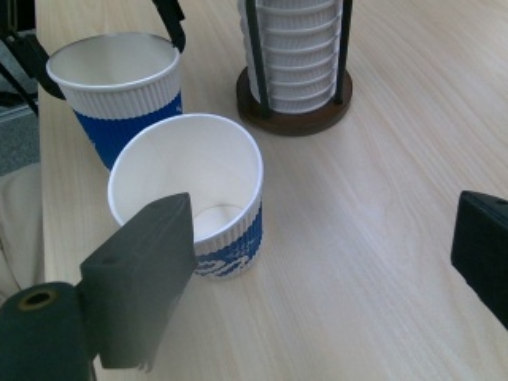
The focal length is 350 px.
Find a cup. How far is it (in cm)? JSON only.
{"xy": [111, 70], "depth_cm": 25.0}
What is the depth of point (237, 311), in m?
0.225
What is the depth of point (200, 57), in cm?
36.1
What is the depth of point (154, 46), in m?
0.242
